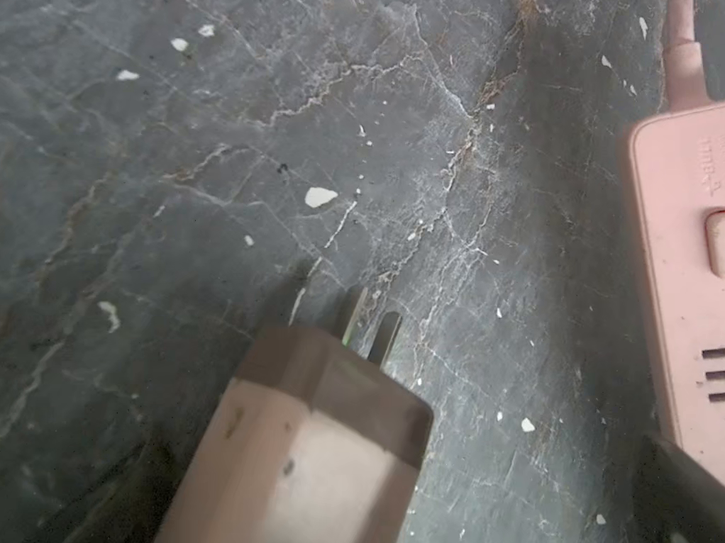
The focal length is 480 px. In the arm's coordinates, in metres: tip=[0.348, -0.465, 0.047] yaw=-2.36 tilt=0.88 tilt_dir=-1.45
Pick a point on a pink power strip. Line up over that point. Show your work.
Pink power strip: at (716, 179)
Going straight down, the gripper lands at: (399, 469)
Offset right in the picture ≈ 0.083 m
Offset up in the picture ≈ 0.060 m
Picture right, in the arm's axes = (cos(yaw), sin(yaw)) = (cos(-2.36), sin(-2.36)) = (-0.710, -0.704)
Picture up, in the arm's axes = (-sin(yaw), cos(yaw)) = (0.704, -0.710)
Move = offset right × picture right + offset up × picture up = 0.083 × (-0.710, -0.704) + 0.060 × (0.704, -0.710) = (-0.017, -0.101) m
Goal = tip + move = (0.348, -0.465) + (-0.017, -0.101) = (0.331, -0.566) m
Distance to move = √((-0.017)² + (-0.101)²) = 0.102 m
Lined up before the move (within 0.02 m)? 0.102 ≥ 0.02, so no
